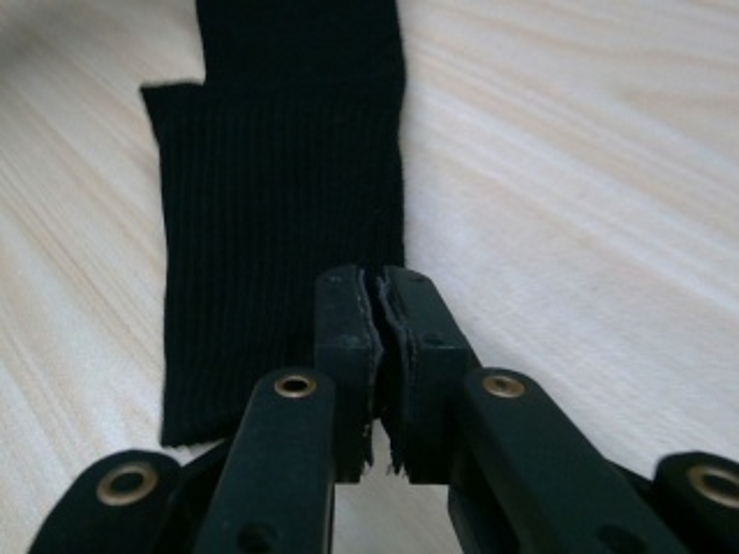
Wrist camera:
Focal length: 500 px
From where the camera stands, is point (165, 435) or point (594, 141) closer? point (165, 435)
Compute the norm of the vector from point (594, 141) to point (322, 490). (Unit: metres) 0.146
I'm trying to tell which is farther from the camera, point (481, 388) or point (77, 128). point (77, 128)
From the camera's point of view, which is nearer: point (75, 139) or point (703, 178)? point (703, 178)
Estimate the distance between the camera and point (322, 490). (Unit: metres) 0.054
